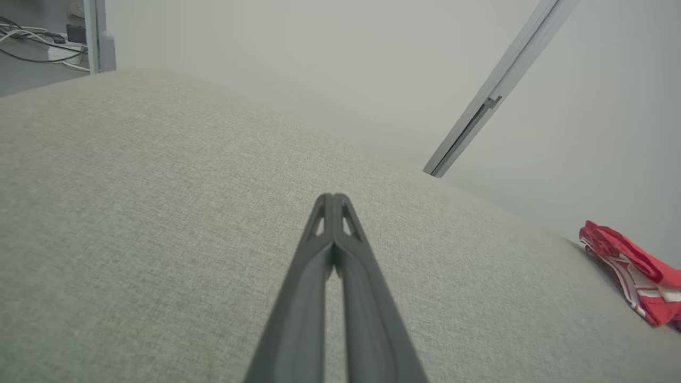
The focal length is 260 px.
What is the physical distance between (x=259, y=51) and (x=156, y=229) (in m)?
0.628

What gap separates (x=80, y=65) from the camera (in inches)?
36.52

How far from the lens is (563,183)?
72.6 cm

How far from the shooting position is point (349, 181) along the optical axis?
32.7cm

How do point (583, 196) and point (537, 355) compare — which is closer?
point (537, 355)

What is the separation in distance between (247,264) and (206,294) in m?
0.033

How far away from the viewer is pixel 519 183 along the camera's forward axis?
2.467ft

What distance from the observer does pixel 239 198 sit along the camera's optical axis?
0.237 meters

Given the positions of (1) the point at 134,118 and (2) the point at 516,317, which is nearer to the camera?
(2) the point at 516,317

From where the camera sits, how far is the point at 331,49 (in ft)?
2.121

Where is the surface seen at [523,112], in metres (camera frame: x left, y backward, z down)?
(-0.467, -0.648, -0.182)

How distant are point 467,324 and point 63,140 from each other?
0.387 metres

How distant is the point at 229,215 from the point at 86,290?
9.8 centimetres

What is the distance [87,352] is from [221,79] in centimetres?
75.0

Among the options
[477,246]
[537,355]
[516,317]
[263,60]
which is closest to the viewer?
[537,355]

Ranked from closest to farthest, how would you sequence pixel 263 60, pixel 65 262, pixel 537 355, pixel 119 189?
pixel 65 262
pixel 119 189
pixel 537 355
pixel 263 60

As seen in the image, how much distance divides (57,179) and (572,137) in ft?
3.124

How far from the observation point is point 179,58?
2.374ft

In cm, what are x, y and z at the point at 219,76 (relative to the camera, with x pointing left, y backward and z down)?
(34.0, -73.0, -30.5)

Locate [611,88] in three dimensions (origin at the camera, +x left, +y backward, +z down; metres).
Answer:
(-0.642, -0.580, -0.228)

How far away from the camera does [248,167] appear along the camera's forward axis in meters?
0.274

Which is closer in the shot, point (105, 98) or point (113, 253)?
point (113, 253)

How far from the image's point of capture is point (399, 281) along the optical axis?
0.229m
